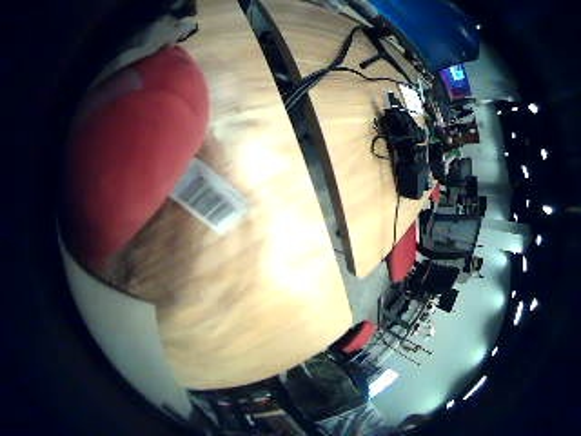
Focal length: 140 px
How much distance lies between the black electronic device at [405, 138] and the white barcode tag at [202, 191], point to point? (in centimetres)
about 30.0 cm
